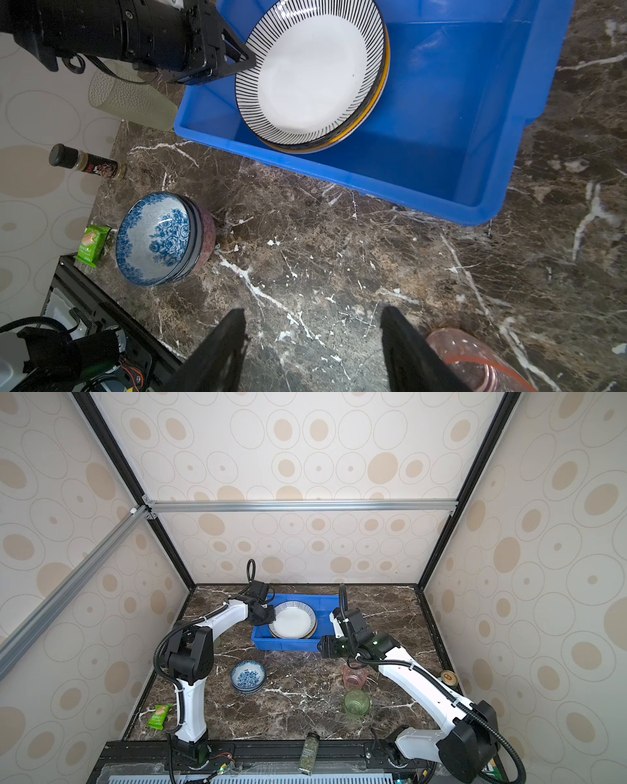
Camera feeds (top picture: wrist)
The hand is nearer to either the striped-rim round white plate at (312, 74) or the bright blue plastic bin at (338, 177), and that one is the bright blue plastic bin.
